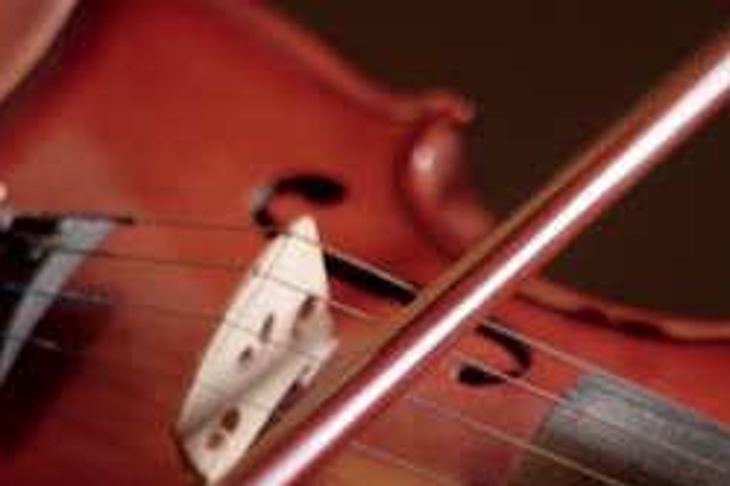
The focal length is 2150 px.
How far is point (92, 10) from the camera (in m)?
0.352
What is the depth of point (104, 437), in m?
0.308
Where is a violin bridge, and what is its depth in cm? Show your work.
Position in the image: (259, 352)
Opposite edges: (197, 475), (315, 223)
Size in pixels = √((315 - 197)² + (475 - 223)²) = 278 px
Actual size ≈ 3.9 cm
Distance from the camera = focal length × actual size / size in pixels = 2150 × 3.9 / 278 = 30.2 cm
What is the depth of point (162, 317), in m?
0.319
